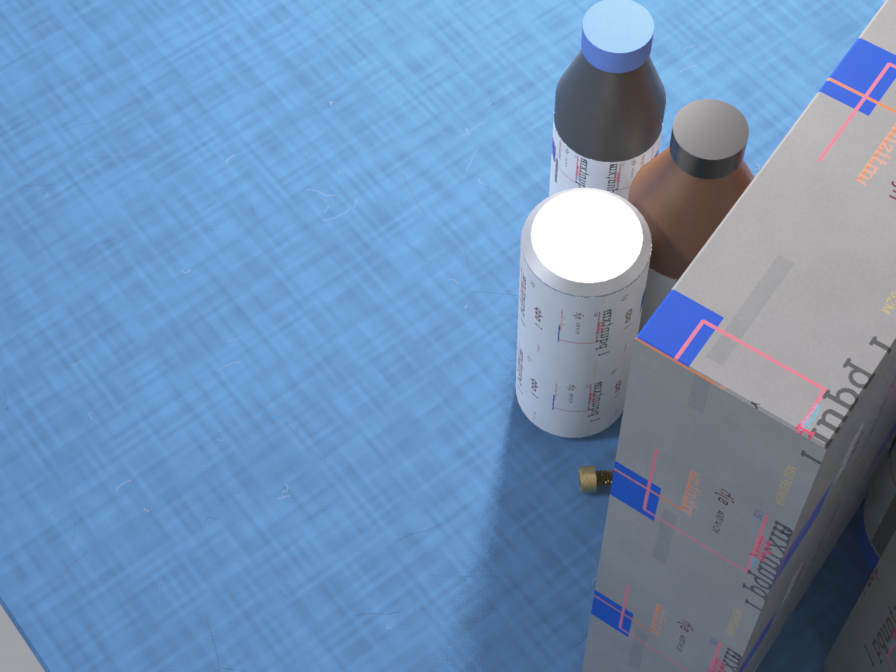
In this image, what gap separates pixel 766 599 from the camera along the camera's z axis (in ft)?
1.770

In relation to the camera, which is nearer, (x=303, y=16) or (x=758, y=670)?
(x=758, y=670)

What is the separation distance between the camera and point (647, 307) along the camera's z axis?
2.372 feet

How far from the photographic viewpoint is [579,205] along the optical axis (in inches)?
26.49

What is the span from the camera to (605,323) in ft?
2.219

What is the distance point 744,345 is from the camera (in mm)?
456

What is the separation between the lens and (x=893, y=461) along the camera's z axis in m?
0.676

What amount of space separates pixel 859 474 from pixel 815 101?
0.181 metres

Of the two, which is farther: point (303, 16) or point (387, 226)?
point (303, 16)

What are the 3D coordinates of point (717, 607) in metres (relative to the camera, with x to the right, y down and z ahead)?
(0.092, 0.093, 0.563)

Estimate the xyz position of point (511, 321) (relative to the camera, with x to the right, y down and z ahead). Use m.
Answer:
(0.031, -0.007, 0.802)

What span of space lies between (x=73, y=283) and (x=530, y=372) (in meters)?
0.243

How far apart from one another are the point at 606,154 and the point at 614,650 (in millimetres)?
218

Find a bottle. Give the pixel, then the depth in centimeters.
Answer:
[608,103], 70.8 centimeters

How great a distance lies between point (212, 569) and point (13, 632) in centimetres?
95.4

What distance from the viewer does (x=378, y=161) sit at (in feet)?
2.793

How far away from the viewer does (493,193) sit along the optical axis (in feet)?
2.756

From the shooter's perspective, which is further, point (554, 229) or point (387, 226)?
point (387, 226)
